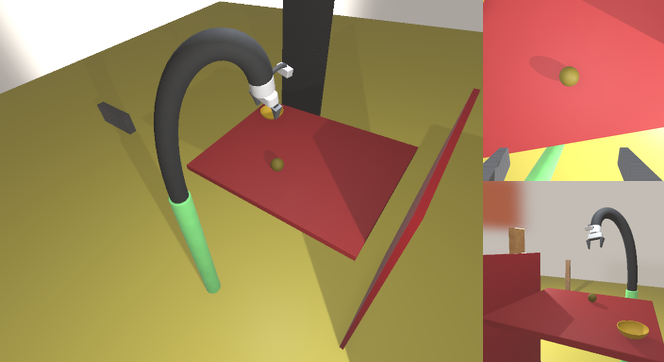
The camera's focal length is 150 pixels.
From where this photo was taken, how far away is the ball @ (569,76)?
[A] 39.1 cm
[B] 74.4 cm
A
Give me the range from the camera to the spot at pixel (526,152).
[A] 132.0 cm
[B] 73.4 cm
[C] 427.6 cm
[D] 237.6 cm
A
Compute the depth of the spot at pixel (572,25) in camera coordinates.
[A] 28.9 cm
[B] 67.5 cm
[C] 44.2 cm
C
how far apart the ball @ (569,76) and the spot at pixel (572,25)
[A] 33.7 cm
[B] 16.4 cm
B
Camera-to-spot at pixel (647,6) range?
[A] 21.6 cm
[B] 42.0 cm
B
